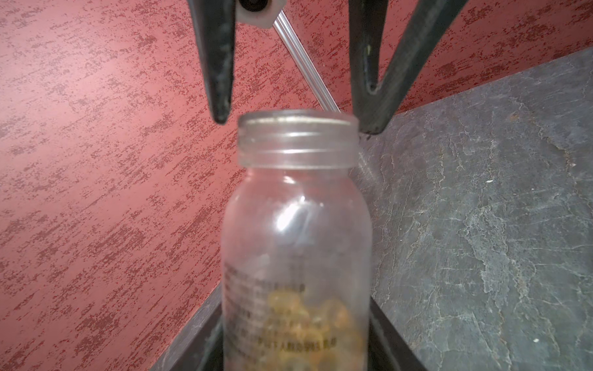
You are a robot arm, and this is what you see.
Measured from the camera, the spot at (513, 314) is 171 mm away.
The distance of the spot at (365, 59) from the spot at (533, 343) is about 211 mm.
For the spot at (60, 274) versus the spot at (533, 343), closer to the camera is the spot at (533, 343).
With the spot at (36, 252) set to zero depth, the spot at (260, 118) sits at -300 mm.
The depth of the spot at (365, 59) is 90 mm.
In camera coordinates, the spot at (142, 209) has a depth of 444 mm.
